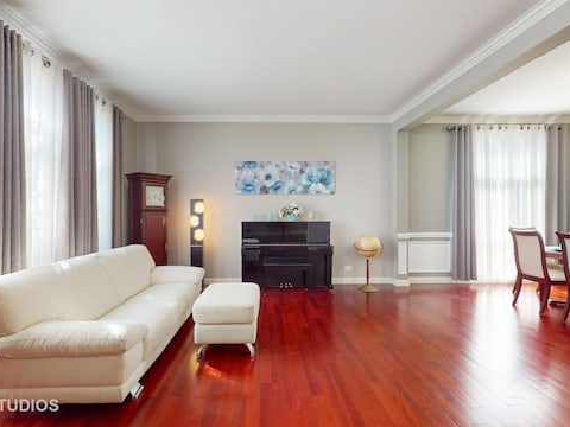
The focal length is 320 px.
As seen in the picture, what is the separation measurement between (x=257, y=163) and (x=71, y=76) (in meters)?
2.82

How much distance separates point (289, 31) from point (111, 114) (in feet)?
9.20

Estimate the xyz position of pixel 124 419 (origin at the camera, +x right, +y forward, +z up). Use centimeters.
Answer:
(-95, 186, -122)

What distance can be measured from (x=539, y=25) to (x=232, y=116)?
3919mm

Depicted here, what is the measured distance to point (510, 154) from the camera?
563cm

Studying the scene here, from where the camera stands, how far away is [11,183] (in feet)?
7.76

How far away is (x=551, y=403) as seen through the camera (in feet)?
7.15

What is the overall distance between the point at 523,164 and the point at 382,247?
2.71 meters

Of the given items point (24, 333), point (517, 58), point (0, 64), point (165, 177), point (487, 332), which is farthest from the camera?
point (165, 177)

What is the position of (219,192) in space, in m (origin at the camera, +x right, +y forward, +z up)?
(-1.12, 5.36, 0.35)

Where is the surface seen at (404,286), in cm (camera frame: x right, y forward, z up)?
(193, 538, -119)

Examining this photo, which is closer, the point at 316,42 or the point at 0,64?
the point at 0,64

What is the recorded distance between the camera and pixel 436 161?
5692 millimetres

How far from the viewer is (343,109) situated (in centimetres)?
511

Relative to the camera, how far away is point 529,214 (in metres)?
5.63

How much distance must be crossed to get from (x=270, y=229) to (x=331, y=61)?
8.83 feet

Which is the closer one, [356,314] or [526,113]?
[356,314]

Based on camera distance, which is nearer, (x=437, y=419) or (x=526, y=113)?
(x=437, y=419)

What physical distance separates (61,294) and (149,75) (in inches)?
103

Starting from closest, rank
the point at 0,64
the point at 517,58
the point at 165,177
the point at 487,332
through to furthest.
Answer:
1. the point at 0,64
2. the point at 517,58
3. the point at 487,332
4. the point at 165,177

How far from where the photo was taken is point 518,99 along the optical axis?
15.6 feet

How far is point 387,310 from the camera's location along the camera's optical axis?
414 centimetres

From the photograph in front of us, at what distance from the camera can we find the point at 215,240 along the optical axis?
5.34 m
